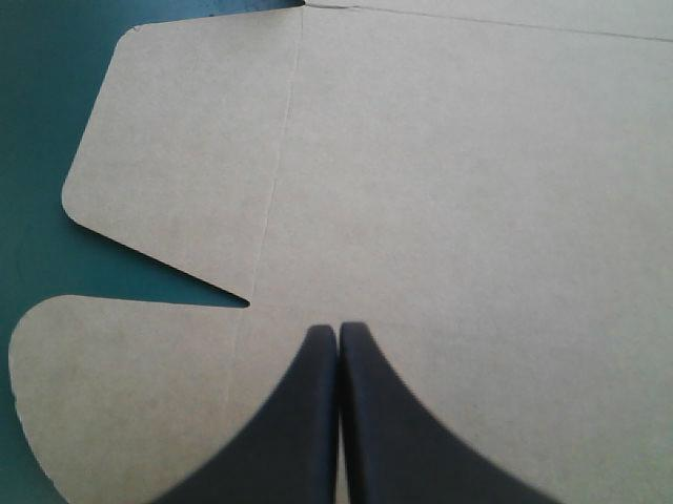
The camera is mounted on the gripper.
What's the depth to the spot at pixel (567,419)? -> The spot at pixel (567,419) sits about 21.4 centimeters away.
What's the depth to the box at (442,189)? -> The box at (442,189) sits about 25.4 centimeters away.
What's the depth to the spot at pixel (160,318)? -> The spot at pixel (160,318) sits about 22.5 centimeters away.
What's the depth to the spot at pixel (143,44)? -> The spot at pixel (143,44) sits about 28.2 centimeters away.
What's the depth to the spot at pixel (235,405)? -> The spot at pixel (235,405) sits about 21.3 centimeters away.
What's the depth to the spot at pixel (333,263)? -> The spot at pixel (333,263) sits about 23.7 centimeters away.
